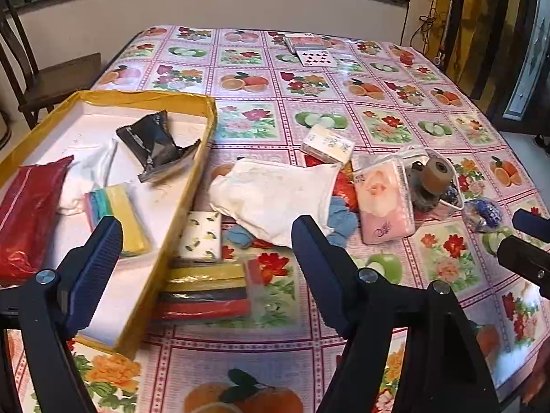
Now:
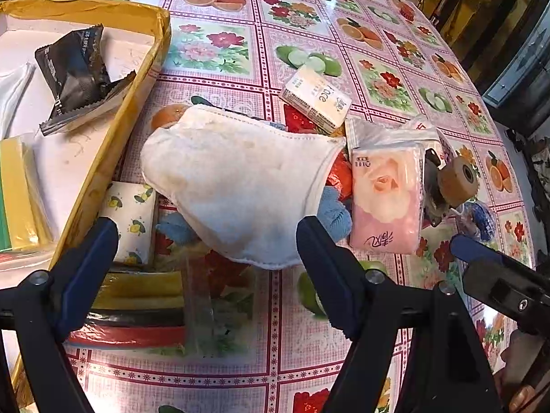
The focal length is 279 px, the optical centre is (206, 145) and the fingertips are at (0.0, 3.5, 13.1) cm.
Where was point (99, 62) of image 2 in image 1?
[169, 136]
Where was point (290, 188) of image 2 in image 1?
[310, 200]
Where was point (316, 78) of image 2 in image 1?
[326, 132]
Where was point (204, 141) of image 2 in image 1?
[250, 178]
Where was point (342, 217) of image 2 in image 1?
[350, 216]
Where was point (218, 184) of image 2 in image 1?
[263, 201]
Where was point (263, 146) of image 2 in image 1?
[289, 177]
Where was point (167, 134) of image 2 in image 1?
[225, 178]
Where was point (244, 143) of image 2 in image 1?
[276, 177]
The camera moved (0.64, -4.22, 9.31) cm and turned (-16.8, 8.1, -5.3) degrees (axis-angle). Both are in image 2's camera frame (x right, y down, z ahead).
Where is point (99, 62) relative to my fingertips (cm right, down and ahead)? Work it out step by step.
In image 1: (169, 136)
Lens distortion: too large to triangulate
Depth ≈ 22.2 cm
Right of the camera ≈ -9.3 cm
Down from the camera ≈ -7.3 cm
Offset = (right, down, depth) - fingertips = (-9.3, -7.3, 22.2) - (0.0, 3.5, 13.1) = (-9.3, -10.8, 9.1) cm
Between the fingers? no
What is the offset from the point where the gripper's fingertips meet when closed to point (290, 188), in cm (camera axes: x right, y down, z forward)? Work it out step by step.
In image 1: (310, 200)
Lens distortion: small
With the camera's turn undone = (310, 200) rotated by (16.8, -8.1, 5.3) degrees = (264, 124)
Disparity in y = 124 - 188 = -64 px
Pixels from centre = 124 - 145 = -21 px
Depth = (focal length * move down - pixels from centre * move ahead) / disparity = (279 * (-4.22) - (-21) * 9.31) / (-64) = (-1177.38 - (-195.51)) / (-64) = -981.87 / (-64) = 15.3 cm
Right of the camera ≈ 4.9 cm
Down from the camera ≈ 2.4 cm
Offset = (right, down, depth) - fingertips = (4.9, 2.4, 15.3) - (0.0, 3.5, 13.1) = (4.9, -1.1, 2.2) cm
Between the fingers? no
